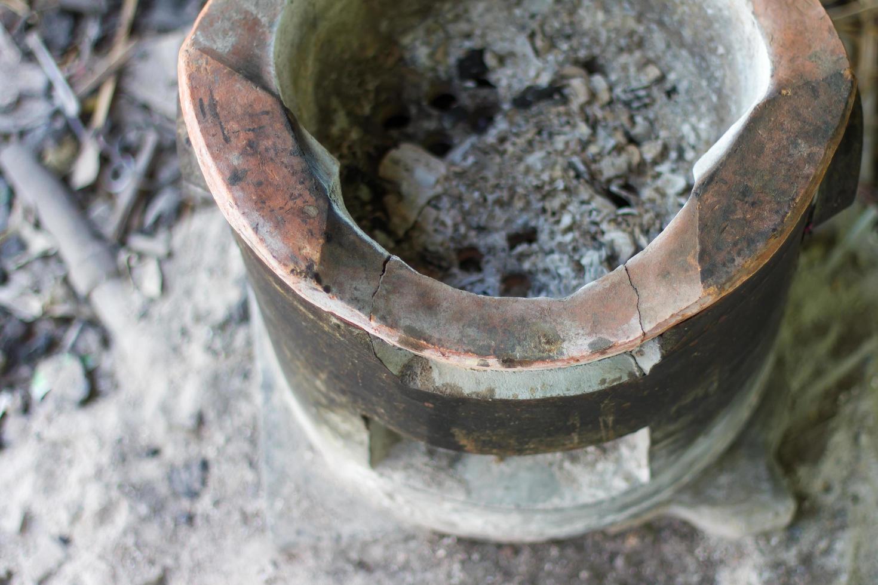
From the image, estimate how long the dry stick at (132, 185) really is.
approximately 65 mm
